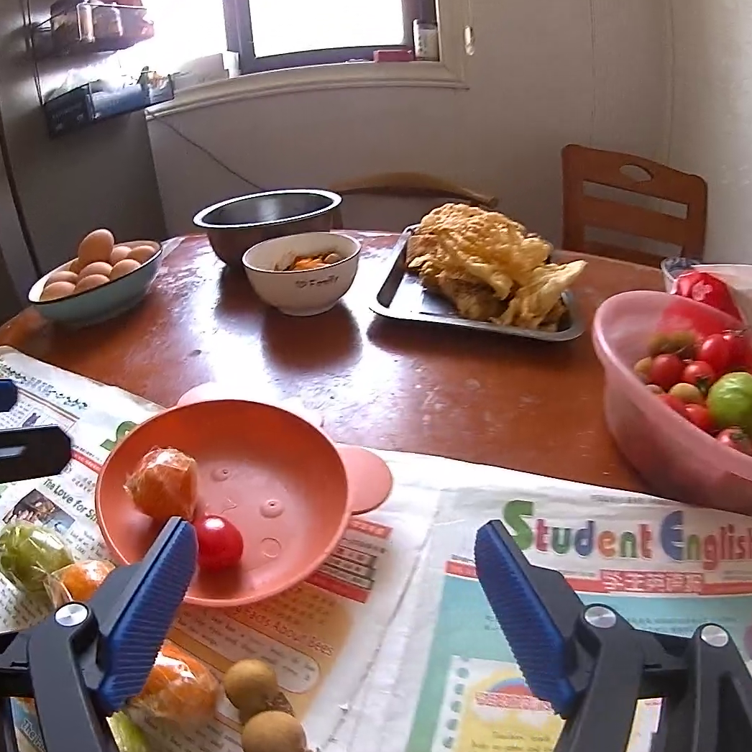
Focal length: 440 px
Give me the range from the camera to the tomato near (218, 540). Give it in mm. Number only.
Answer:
204
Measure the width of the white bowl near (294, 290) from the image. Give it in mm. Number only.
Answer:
100
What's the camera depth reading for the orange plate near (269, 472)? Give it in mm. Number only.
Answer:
264
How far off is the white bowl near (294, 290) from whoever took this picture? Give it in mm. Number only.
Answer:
382
